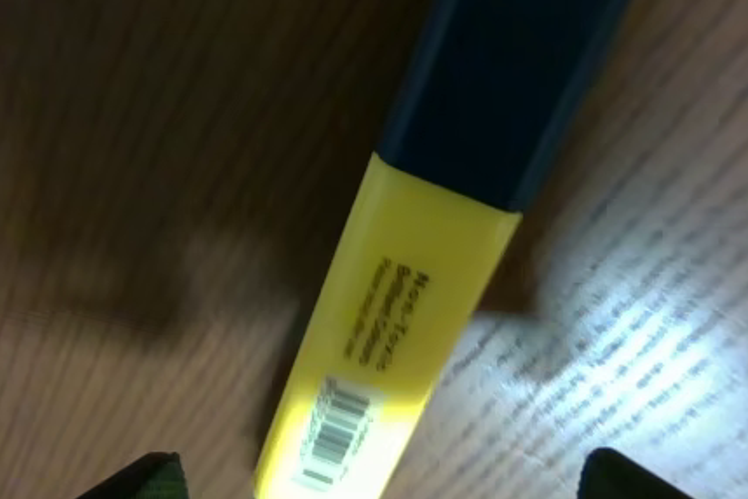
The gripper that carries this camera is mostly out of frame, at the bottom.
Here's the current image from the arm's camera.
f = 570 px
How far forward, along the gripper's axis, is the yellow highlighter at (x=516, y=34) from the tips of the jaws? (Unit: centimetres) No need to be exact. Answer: 1 cm
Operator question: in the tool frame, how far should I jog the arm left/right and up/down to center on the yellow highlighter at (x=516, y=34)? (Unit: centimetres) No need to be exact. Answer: Right: 2 cm and up: 7 cm
